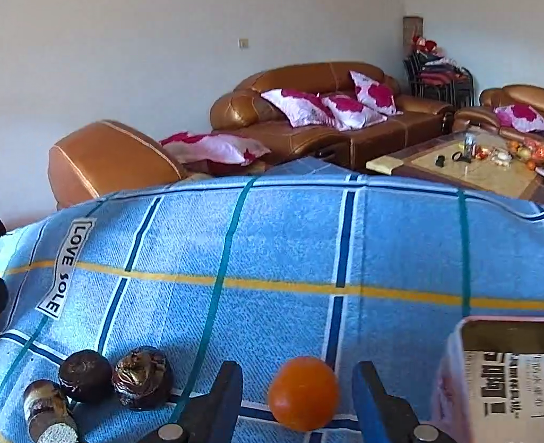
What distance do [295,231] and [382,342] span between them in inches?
3.58

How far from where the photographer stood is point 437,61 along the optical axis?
3.003 metres

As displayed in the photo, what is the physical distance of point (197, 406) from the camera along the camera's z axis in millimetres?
79

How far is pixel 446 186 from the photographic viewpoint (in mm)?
214

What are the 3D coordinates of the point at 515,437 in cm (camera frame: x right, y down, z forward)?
(12.2, 10.1, 10.1)

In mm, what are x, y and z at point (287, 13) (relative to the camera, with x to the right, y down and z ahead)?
(96, -1870, 2472)

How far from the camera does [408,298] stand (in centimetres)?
17.6

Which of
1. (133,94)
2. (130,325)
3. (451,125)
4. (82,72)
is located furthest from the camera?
(451,125)

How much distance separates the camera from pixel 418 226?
19.6 centimetres

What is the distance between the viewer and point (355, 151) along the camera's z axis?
1972 millimetres

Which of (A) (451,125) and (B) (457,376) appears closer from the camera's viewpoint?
(B) (457,376)

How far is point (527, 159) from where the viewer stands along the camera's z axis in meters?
1.305

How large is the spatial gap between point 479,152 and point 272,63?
71.47 inches

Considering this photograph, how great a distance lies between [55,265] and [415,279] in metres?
0.297

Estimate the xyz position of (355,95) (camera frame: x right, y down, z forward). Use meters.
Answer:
(0.697, -1.120, 2.639)

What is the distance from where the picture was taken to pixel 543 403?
0.110 metres

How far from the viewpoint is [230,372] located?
0.317ft

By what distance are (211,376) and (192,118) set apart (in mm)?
2348

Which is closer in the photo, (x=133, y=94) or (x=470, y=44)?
(x=133, y=94)

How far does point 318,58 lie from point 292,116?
1221 millimetres

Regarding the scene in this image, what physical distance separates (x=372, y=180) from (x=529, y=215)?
0.127m

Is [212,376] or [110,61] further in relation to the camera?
[110,61]

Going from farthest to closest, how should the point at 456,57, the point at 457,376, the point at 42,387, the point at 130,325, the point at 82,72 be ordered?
the point at 456,57, the point at 82,72, the point at 130,325, the point at 42,387, the point at 457,376
